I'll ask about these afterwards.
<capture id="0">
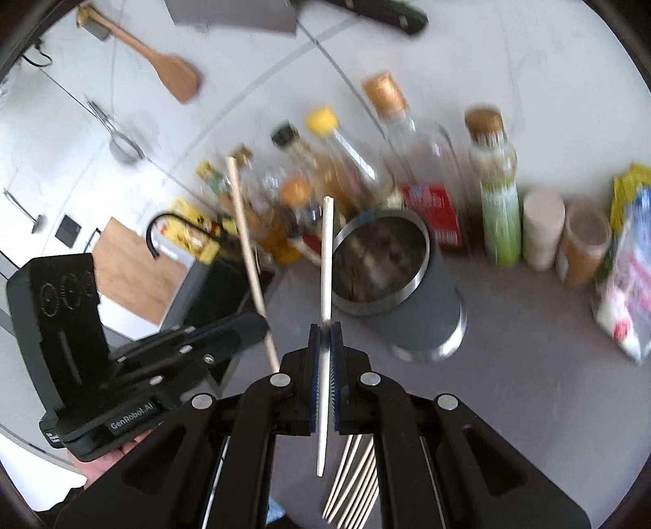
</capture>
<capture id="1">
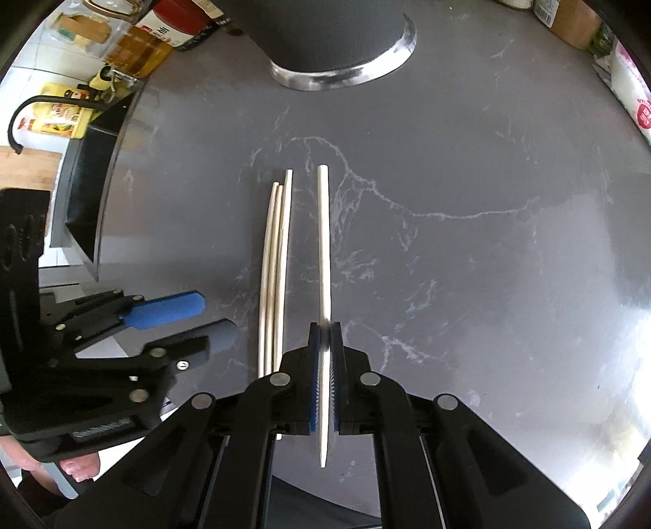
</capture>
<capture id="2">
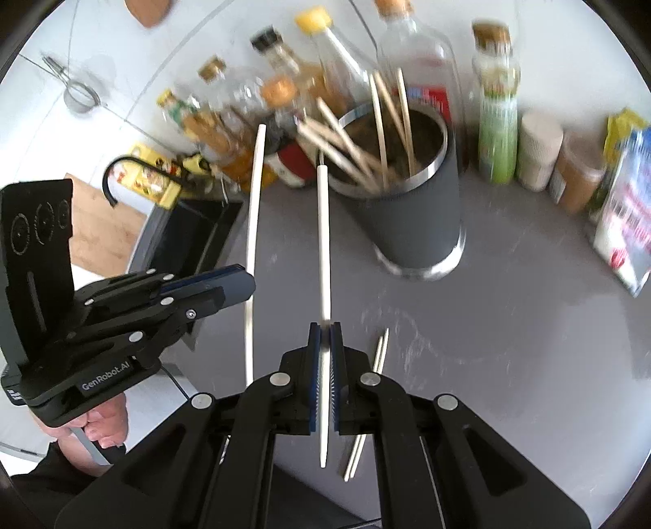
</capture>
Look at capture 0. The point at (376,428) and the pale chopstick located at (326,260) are 3.0 inches apart.
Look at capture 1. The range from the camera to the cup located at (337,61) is 4.4 inches.
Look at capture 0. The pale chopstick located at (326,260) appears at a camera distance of 4.6 inches.
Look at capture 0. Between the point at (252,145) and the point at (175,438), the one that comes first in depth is the point at (175,438).
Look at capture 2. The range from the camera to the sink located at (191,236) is 21.9 inches.
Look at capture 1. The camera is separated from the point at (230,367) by 6.8 inches.
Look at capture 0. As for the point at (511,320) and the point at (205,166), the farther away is the point at (205,166).
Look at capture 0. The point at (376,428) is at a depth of 2.4 inches.
